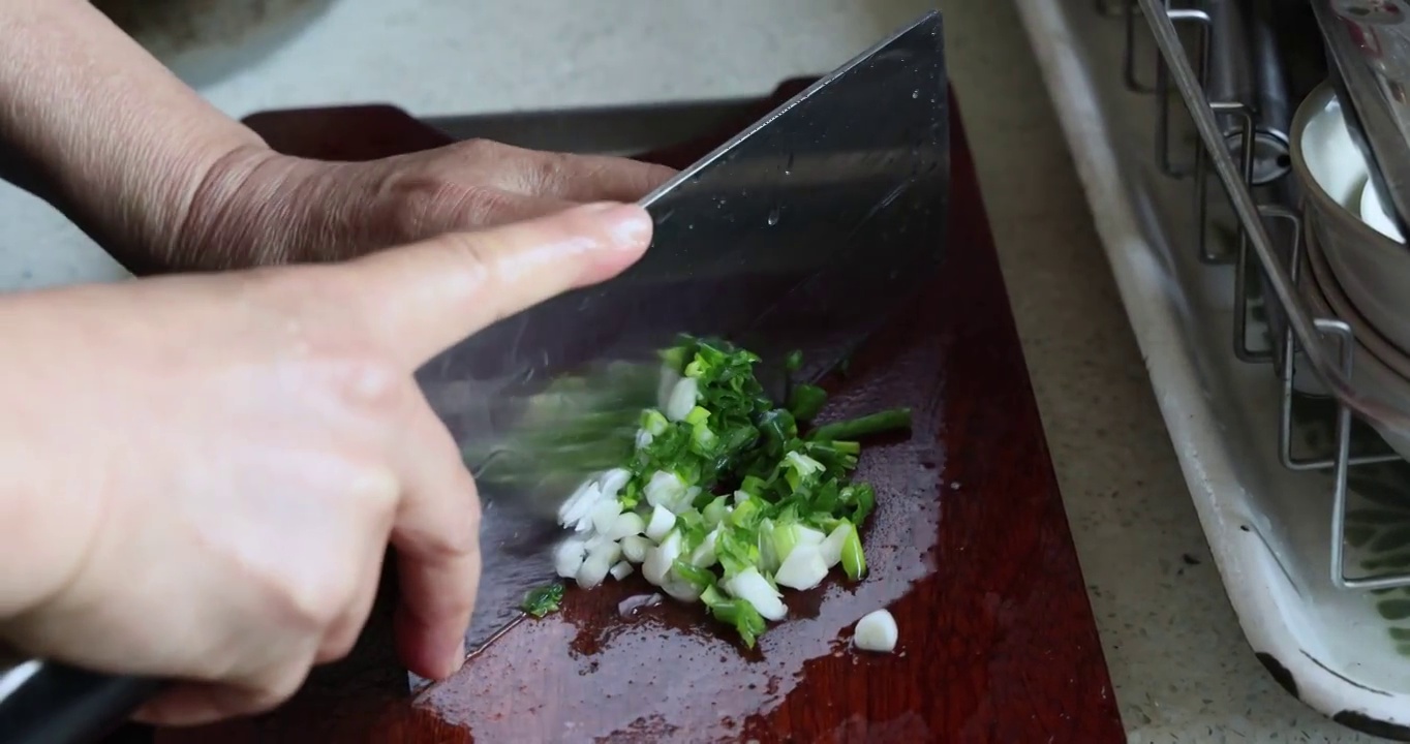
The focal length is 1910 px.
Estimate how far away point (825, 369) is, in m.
0.509
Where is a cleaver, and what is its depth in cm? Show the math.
Position in the image: (723, 276)
Edge pixels: (411, 682), (942, 90)
Size in pixels = √((942 − 411)² + (682 − 90)²) = 795 px
Actual size ≈ 19.0 cm
Distance = focal length × actual size ÷ size in pixels = 1910 × 19.0 ÷ 795 = 45.6 cm
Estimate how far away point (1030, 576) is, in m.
0.461
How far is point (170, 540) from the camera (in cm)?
32.4
